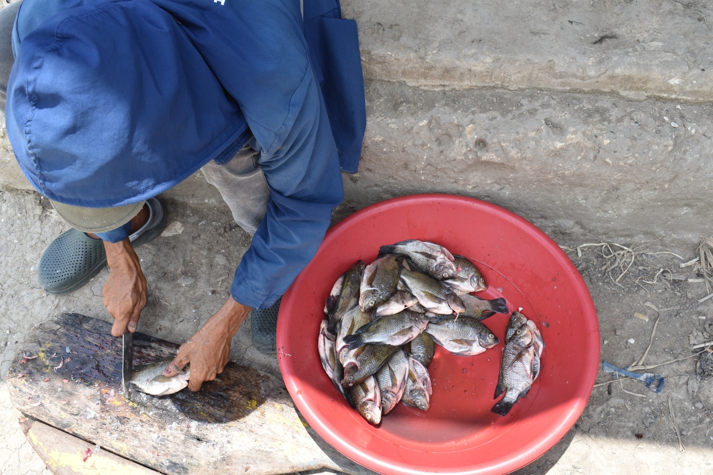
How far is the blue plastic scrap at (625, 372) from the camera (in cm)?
235.2
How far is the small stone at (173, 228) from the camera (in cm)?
295.9
